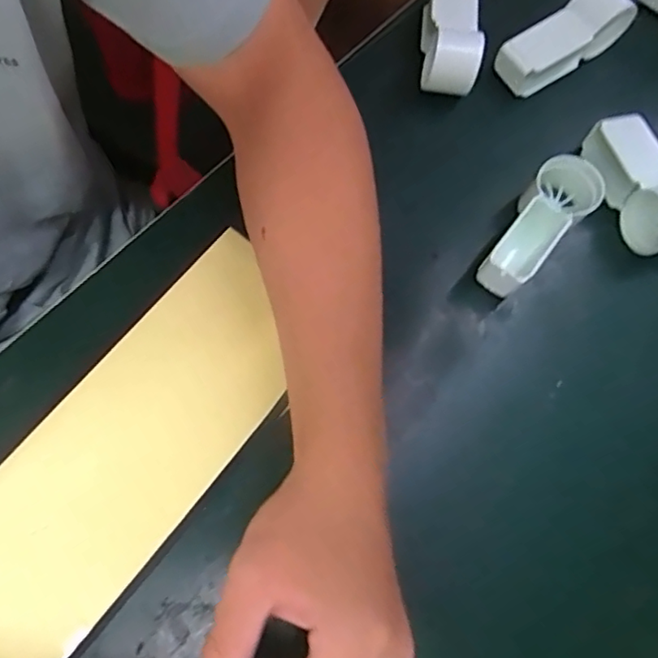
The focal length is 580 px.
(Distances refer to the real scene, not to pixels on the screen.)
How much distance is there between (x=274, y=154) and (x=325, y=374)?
0.398 ft

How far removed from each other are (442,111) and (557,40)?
0.087 meters

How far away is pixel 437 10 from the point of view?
412 mm

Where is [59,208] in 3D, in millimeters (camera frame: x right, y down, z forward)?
(-184, -82, 374)

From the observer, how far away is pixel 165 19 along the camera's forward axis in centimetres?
27.0

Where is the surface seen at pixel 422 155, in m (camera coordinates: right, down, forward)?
(0.061, -0.119, 0.414)

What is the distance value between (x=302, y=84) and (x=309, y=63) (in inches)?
0.61

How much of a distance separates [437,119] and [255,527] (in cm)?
31.1

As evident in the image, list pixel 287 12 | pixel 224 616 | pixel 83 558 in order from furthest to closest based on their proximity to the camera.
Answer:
pixel 83 558 > pixel 287 12 > pixel 224 616

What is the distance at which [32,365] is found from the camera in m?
0.363

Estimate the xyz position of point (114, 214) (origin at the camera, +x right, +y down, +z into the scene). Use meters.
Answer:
(-0.187, -0.099, 0.483)

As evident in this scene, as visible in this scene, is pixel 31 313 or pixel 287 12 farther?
pixel 31 313

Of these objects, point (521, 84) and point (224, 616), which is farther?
point (521, 84)

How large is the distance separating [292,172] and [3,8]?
15.0 centimetres

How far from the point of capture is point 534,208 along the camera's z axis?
1.239 feet

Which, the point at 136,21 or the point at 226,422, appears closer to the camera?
the point at 136,21

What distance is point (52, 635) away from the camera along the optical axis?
1.052 feet

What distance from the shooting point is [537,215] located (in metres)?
0.377

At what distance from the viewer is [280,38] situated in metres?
0.309

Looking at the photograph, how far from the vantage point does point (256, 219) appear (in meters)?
0.323

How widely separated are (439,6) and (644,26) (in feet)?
0.514

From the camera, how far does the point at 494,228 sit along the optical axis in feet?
1.325

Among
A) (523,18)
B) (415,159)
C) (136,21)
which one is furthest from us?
(523,18)
